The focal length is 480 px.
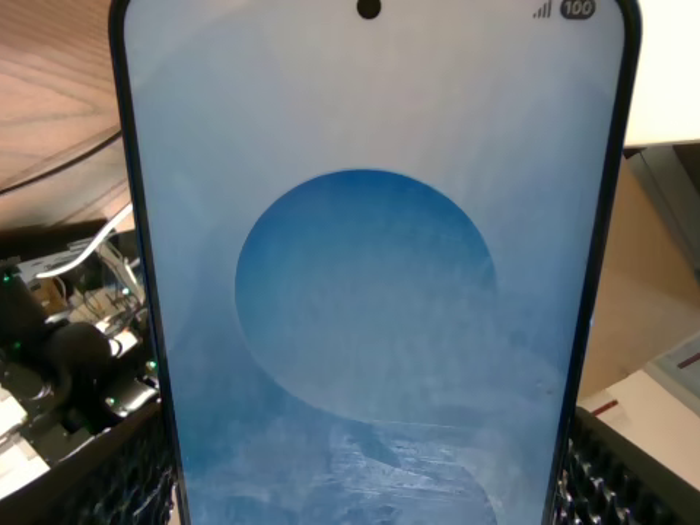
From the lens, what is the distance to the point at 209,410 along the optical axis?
0.09 m

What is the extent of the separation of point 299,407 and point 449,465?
3.1 cm

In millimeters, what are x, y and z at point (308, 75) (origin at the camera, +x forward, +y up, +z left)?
(70, 27, 6)

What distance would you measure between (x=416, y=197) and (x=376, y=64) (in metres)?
0.02

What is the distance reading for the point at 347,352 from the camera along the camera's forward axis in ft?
0.27

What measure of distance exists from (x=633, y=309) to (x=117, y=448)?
40.93 inches

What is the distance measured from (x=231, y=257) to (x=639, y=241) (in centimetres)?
100.9

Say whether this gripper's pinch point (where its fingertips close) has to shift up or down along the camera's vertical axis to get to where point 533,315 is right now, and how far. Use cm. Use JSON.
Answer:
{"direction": "up", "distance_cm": 2.5}

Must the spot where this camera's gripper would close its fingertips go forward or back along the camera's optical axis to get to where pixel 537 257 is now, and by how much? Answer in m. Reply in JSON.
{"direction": "back", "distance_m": 0.020}

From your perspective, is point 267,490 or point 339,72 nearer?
point 339,72

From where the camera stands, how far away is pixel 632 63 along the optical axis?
0.07 meters

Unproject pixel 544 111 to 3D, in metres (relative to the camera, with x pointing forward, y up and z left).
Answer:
(0.068, 0.022, -0.029)

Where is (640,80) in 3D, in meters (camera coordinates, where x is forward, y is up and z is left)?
(0.711, 0.283, -0.453)

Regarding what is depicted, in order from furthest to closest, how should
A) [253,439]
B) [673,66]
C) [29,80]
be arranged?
[673,66]
[29,80]
[253,439]

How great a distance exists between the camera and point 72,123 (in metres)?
0.34

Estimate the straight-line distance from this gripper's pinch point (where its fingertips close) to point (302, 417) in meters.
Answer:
0.01

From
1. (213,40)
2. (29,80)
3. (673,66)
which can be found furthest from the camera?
(673,66)

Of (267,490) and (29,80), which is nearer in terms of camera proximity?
(267,490)

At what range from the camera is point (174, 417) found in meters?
0.09

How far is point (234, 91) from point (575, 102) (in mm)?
50

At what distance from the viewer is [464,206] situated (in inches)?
2.90

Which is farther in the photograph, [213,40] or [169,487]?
[169,487]

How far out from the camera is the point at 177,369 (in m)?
0.09

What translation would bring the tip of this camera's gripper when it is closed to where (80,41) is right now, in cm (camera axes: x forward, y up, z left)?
(17.1, 15.6, 15.2)

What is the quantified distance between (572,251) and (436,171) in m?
0.03

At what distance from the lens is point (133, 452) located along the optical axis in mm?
79

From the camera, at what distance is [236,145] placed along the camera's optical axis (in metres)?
0.07
